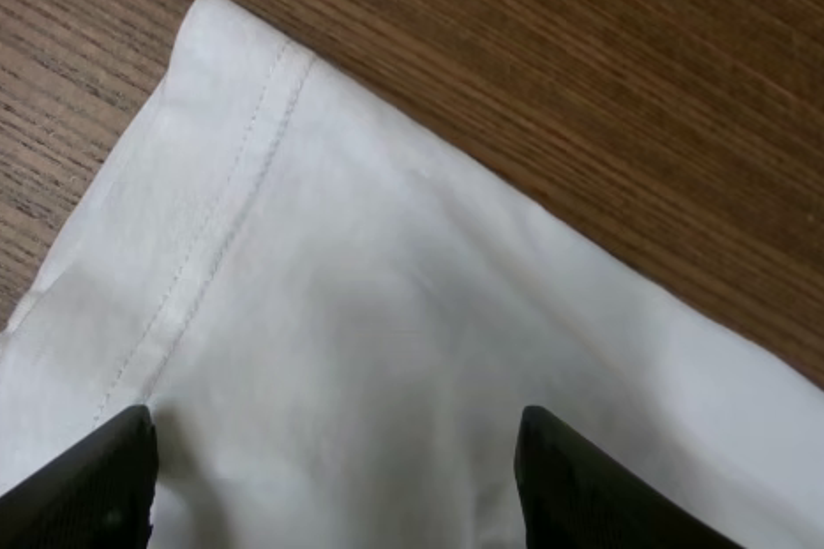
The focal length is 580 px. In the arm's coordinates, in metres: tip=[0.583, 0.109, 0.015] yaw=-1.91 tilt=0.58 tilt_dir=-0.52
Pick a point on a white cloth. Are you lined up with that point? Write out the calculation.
White cloth: pixel (307, 286)
Where the gripper would land: (326, 414)
Gap right in the image ~ -0.005 m
Gap up in the image ~ 0.025 m
Image right, in the arm's axes = (cos(yaw), sin(yaw)) = (cos(-1.91), sin(-1.91)) = (-0.333, -0.943)
Image up, in the arm's axes = (-sin(yaw), cos(yaw)) = (0.943, -0.333)
Move = gap right * image right + gap up * image up = -0.005 * (-0.333, -0.943) + 0.025 * (0.943, -0.333) = (0.025, -0.004) m
Goal = tip + move = (0.583, 0.109) + (0.025, -0.004) = (0.608, 0.105) m
Length of the move = sqrt(0.025**2 + (-0.004)**2) = 0.025 m
Lined up (within 0.02 m)? 0.025 >= 0.02, so no
